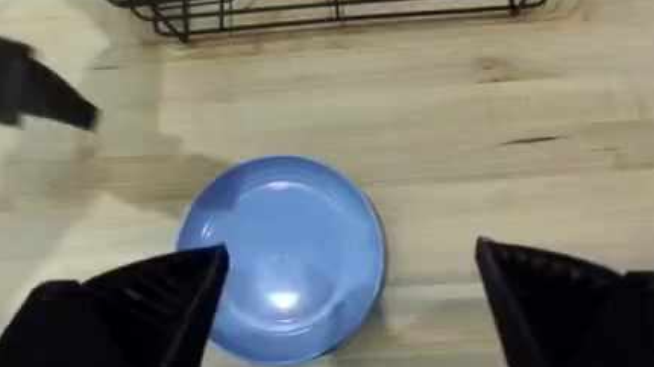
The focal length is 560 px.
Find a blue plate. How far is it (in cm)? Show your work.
Pixel: (292, 217)
Opposite edges: (249, 161), (323, 352)
Size in the image = sqrt((323 - 249)**2 + (352 - 161)**2) = 205 px
Real size ~ 17.6 cm
Depth = focal length * real size / size in the image = 560 * 17.6 / 205 = 48.1 cm
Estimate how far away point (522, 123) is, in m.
0.504
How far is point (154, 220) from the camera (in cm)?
50.4
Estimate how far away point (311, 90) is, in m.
0.522
